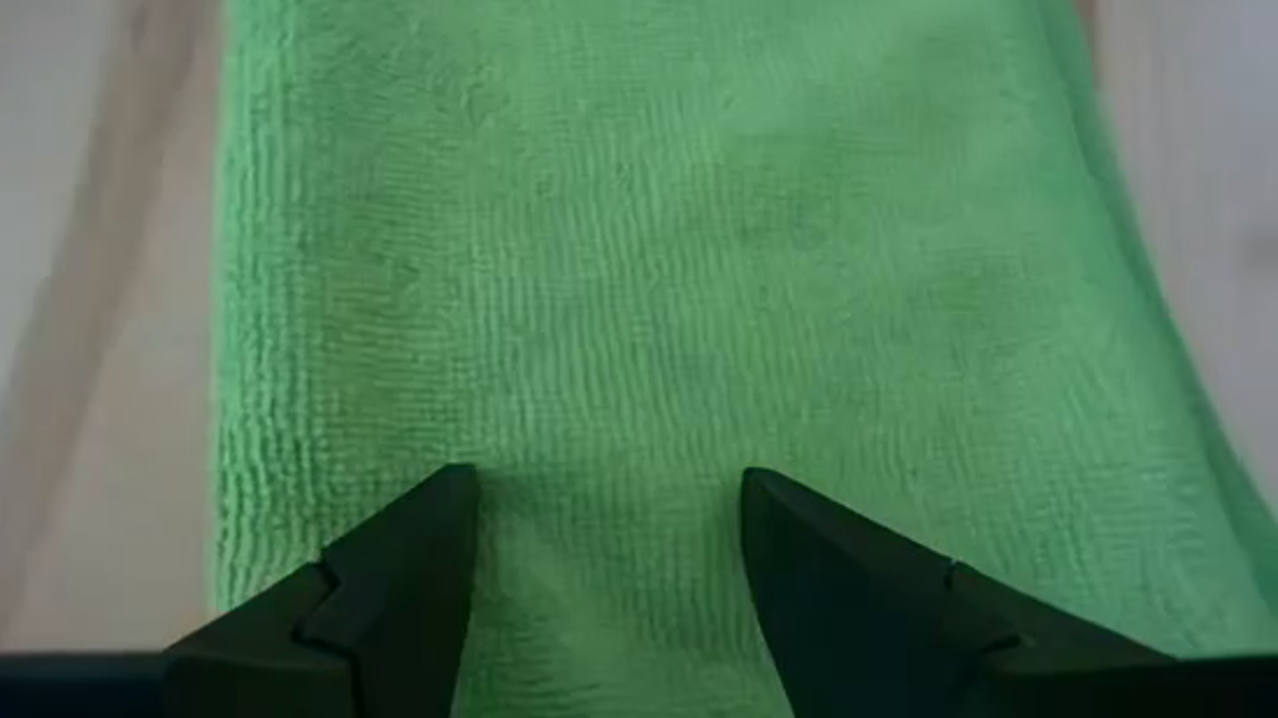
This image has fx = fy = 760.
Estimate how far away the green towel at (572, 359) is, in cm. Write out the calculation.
Real span: about 15.6 cm
Endpoints: (219, 359), (1183, 359)
Span in pixels = 1183 - 219 = 964 px
Depth = focal length * real span / span in pixels = 760 * 15.6 / 964 = 12.3 cm
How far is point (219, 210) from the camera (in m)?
0.12
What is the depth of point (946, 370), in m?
0.12
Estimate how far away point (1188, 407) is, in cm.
12.1
